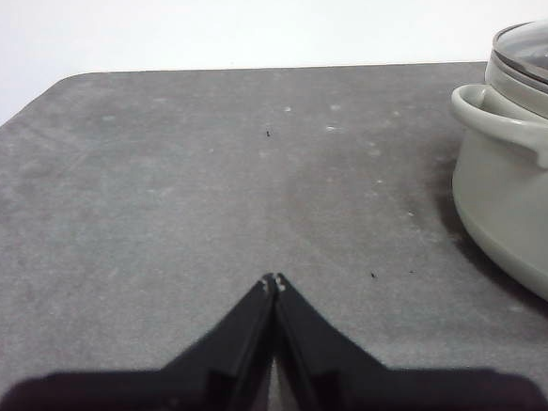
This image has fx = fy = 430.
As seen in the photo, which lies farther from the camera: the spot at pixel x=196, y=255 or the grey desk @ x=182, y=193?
the grey desk @ x=182, y=193
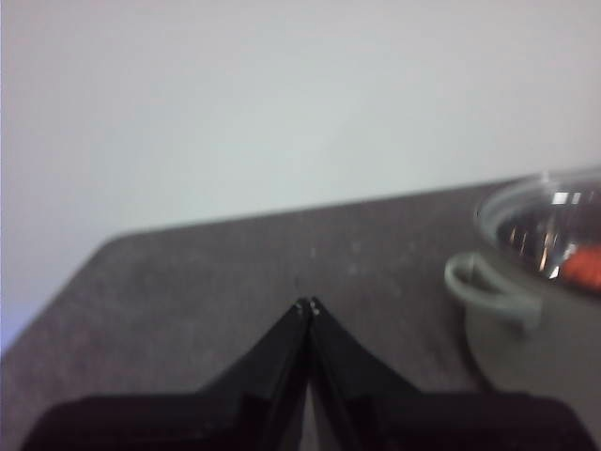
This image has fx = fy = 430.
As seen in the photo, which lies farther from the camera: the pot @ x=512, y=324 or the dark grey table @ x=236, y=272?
the dark grey table
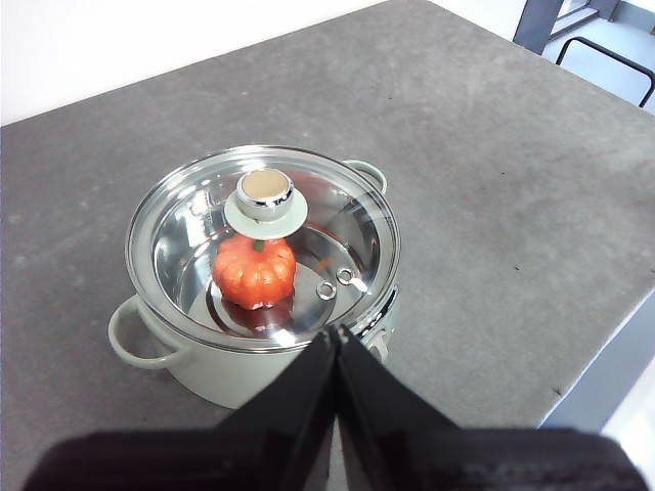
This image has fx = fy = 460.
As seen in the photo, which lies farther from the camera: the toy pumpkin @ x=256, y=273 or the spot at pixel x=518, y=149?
the spot at pixel x=518, y=149
